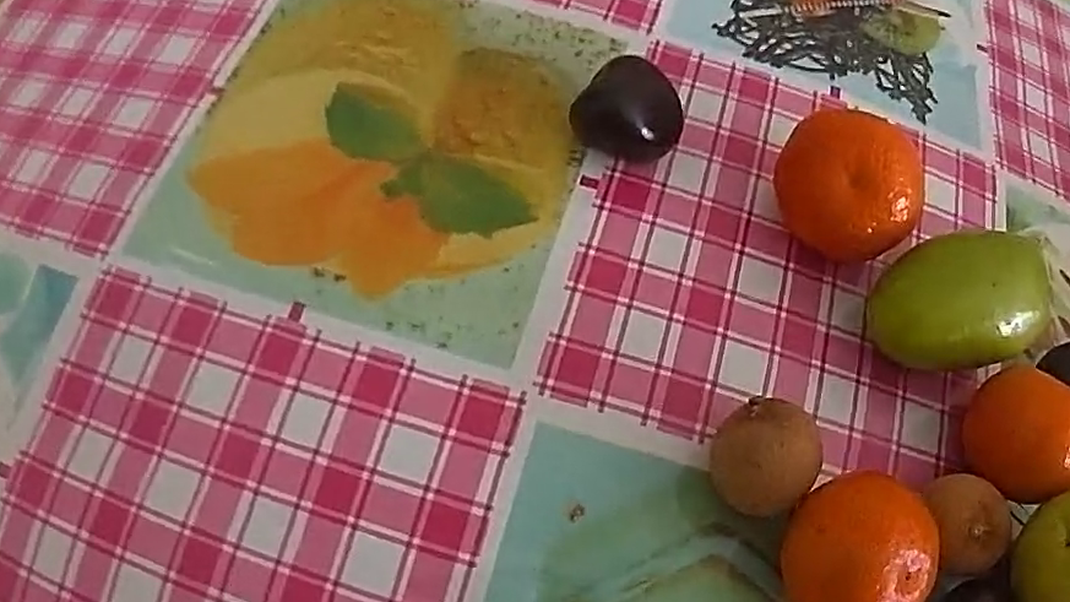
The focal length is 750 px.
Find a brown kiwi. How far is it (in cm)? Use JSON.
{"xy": [764, 462], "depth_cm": 15.8}
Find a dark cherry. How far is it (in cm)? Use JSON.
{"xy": [628, 114], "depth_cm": 18.6}
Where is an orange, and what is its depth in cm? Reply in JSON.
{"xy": [859, 546], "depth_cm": 14.8}
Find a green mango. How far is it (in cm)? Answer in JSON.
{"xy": [955, 302], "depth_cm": 17.2}
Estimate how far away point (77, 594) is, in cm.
14.2
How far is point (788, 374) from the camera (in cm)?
19.2
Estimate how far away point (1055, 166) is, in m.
0.24
